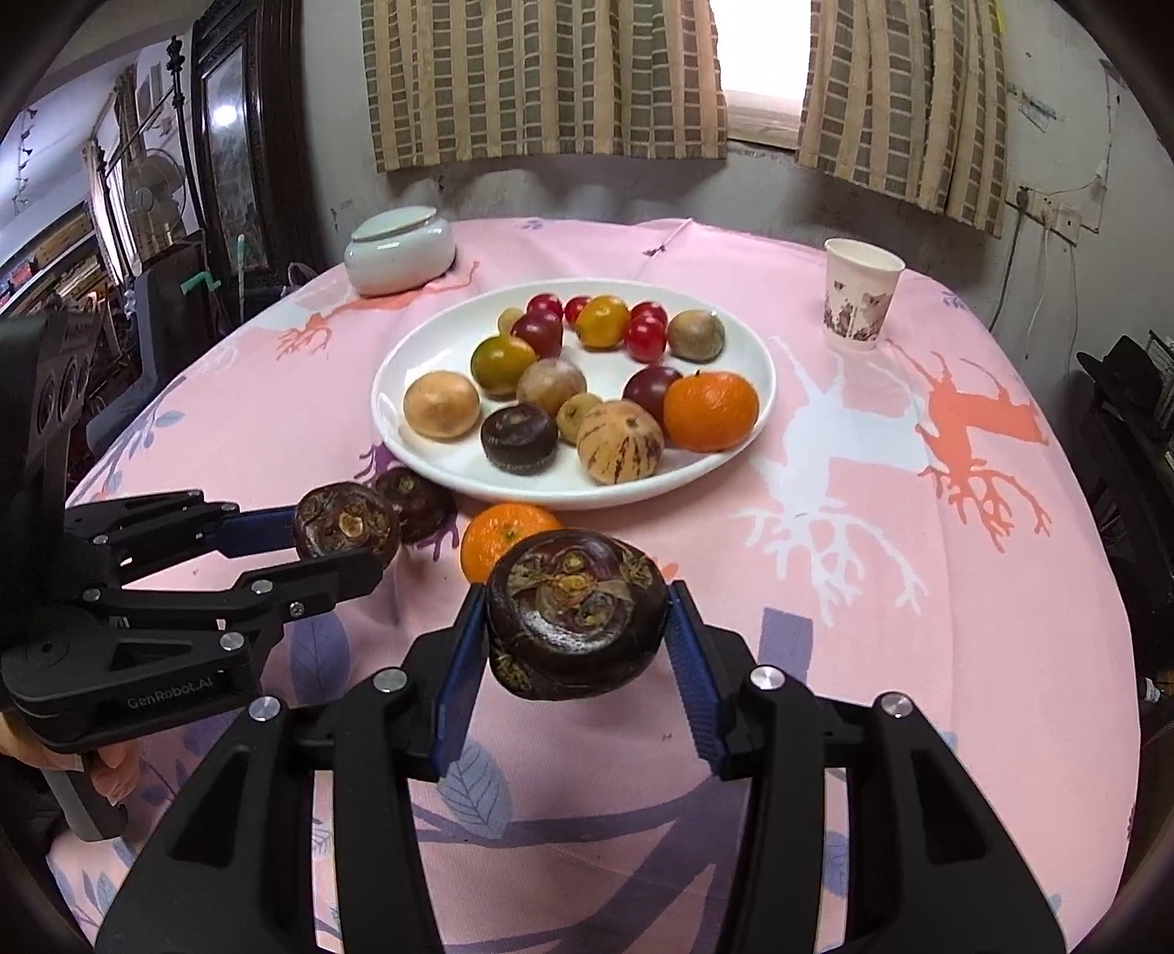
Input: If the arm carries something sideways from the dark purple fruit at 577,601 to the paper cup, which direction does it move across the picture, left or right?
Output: Right.
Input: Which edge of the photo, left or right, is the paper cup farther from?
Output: Left.
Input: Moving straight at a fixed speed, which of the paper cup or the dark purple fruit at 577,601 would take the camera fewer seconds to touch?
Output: The dark purple fruit.
